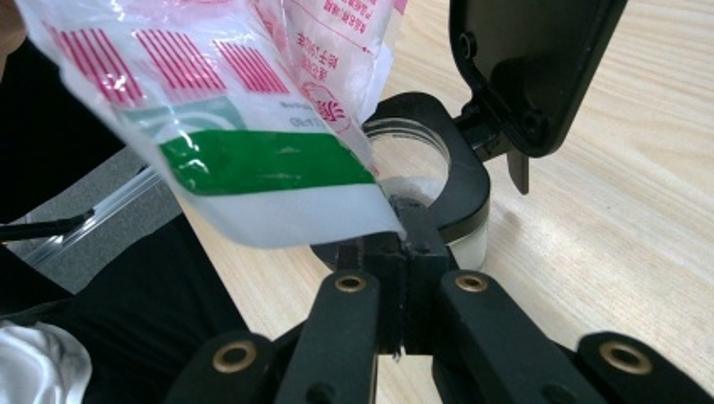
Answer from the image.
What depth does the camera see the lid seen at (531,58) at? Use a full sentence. Seen from the camera, the lid seen at (531,58) lies at a depth of 4.3 inches.
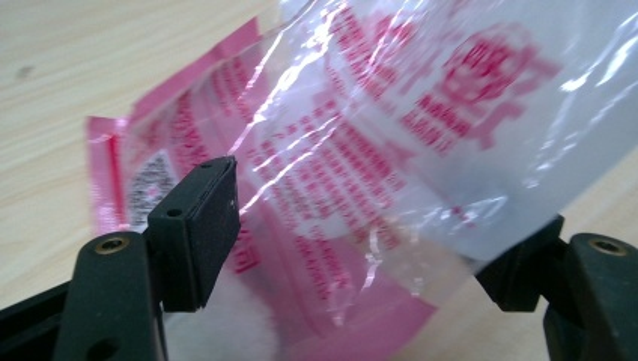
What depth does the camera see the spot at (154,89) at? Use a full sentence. Seen from the camera, the spot at (154,89) lies at a depth of 7.3 inches.
